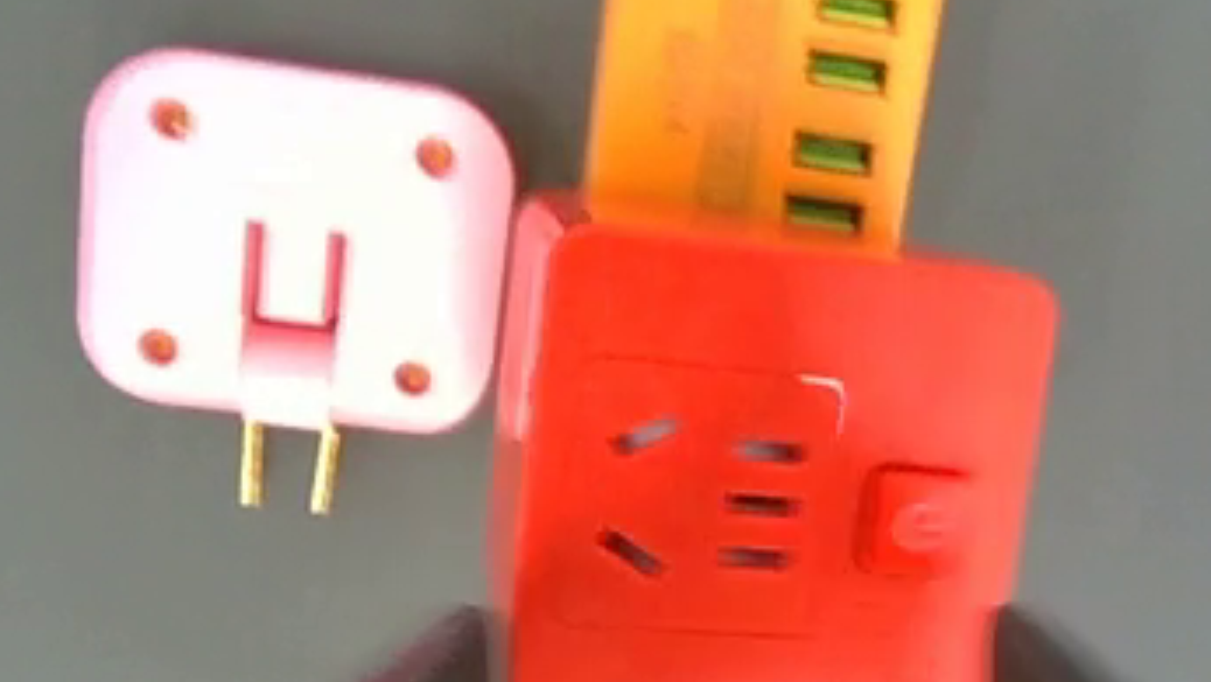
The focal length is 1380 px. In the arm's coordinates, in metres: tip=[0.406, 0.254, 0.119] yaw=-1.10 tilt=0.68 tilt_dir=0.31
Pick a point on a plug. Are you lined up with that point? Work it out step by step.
Plug: at (768, 435)
Where the gripper would land, going straight down: (730, 607)
Offset right in the picture ≈ 0.005 m
Offset up in the picture ≈ 0.020 m
Picture right, in the arm's axes = (cos(yaw), sin(yaw)) = (cos(-1.10), sin(-1.10)) = (0.454, -0.891)
Picture up, in the arm's axes = (-sin(yaw), cos(yaw)) = (0.891, 0.454)
Move = offset right · picture right + offset up · picture up = 0.005 · (0.454, -0.891) + 0.020 · (0.891, 0.454) = (0.020, 0.005) m
New position = tip + move = (0.406, 0.254) + (0.020, 0.005) = (0.426, 0.259) m
Length of the move = √(0.020² + 0.005²) = 0.021 m
Lined up (within 0.02 m)? 0.021 ≥ 0.02, so no
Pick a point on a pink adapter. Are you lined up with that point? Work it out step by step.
Pink adapter: at (295, 225)
Where the gripper would land, going straight down: (730, 607)
Offset right in the picture ≈ -0.060 m
Offset up in the picture ≈ 0.039 m
Picture right, in the arm's axes = (cos(yaw), sin(yaw)) = (cos(-1.10), sin(-1.10)) = (0.454, -0.891)
Picture up, in the arm's axes = (-sin(yaw), cos(yaw)) = (0.891, 0.454)
Move = offset right · picture right + offset up · picture up = -0.060 · (0.454, -0.891) + 0.039 · (0.891, 0.454) = (0.008, 0.071) m
New position = tip + move = (0.406, 0.254) + (0.008, 0.071) = (0.414, 0.325) m
Length of the move = √(0.008² + 0.071²) = 0.071 m
Lined up (within 0.02 m)? 0.071 ≥ 0.02, so no
